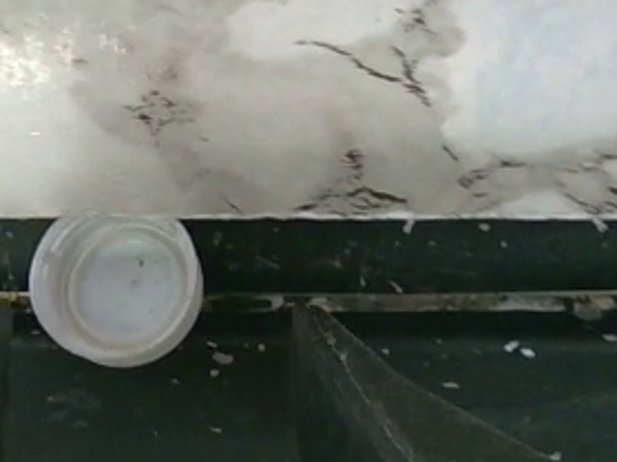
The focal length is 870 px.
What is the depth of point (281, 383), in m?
0.161
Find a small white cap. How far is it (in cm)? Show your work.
Pixel: (116, 284)
Edge pixels: (32, 291), (202, 291)
Apparent size = 202 - 32 = 170 px
Actual size ≈ 3.1 cm
Depth = focal length × actual size / apparent size = 870 × 3.1 / 170 = 15.9 cm
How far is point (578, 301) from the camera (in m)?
0.150
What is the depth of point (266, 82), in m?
0.136
